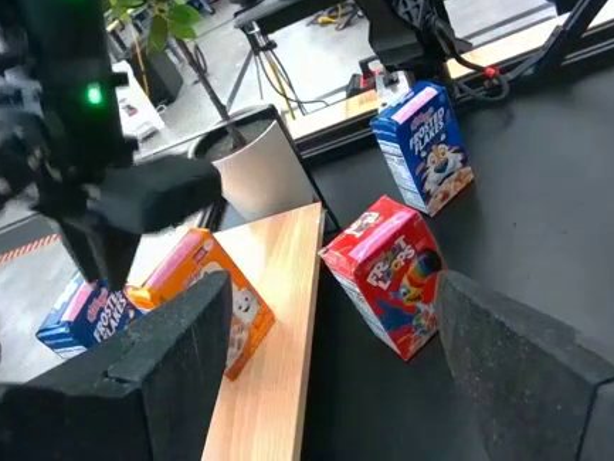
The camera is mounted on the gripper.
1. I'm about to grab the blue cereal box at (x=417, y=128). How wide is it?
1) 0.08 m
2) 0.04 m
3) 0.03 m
1)
